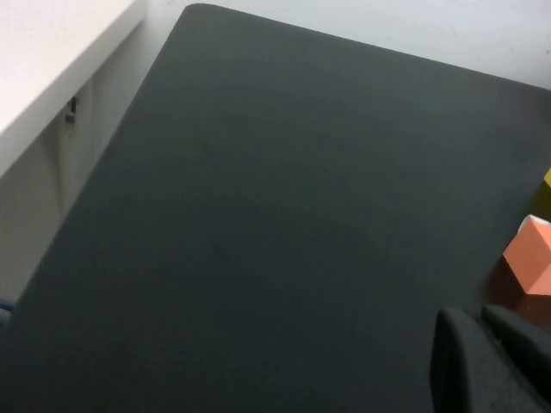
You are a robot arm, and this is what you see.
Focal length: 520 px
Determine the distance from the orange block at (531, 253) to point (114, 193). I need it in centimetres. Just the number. 26.2
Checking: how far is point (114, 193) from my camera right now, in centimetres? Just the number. 32.2
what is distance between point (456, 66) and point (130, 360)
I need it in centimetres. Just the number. 54.4
